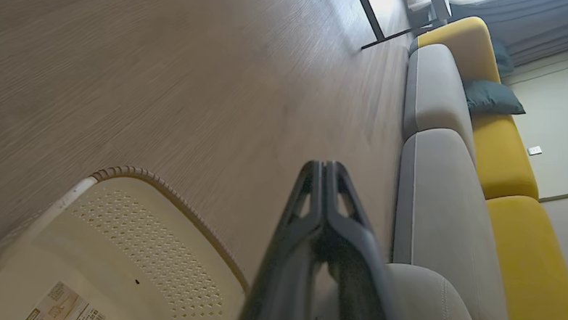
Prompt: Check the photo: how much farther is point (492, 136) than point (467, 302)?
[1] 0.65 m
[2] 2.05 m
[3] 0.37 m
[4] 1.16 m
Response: [4]

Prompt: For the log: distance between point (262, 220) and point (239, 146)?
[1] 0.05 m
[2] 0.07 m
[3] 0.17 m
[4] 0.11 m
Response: [3]

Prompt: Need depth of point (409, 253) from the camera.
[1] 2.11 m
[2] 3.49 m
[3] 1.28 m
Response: [3]

